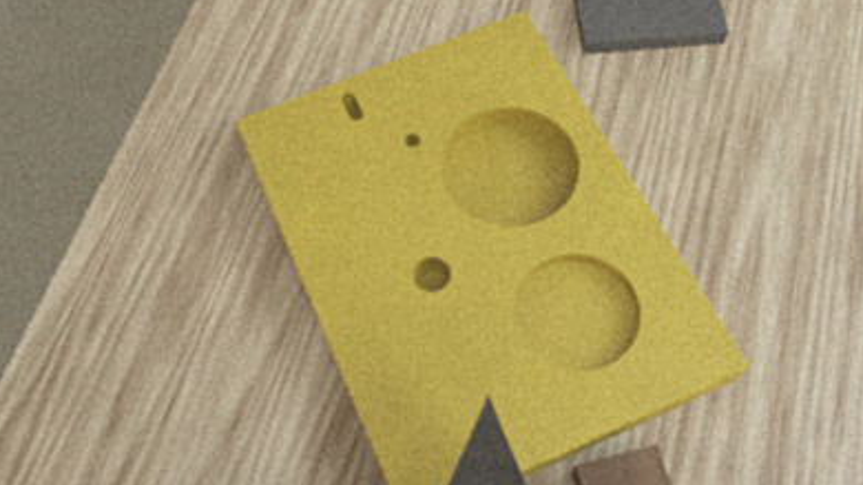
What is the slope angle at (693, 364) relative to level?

0 degrees

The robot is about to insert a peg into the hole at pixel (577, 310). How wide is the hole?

4 cm

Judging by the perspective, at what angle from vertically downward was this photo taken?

27 degrees

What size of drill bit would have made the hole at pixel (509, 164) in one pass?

5 cm

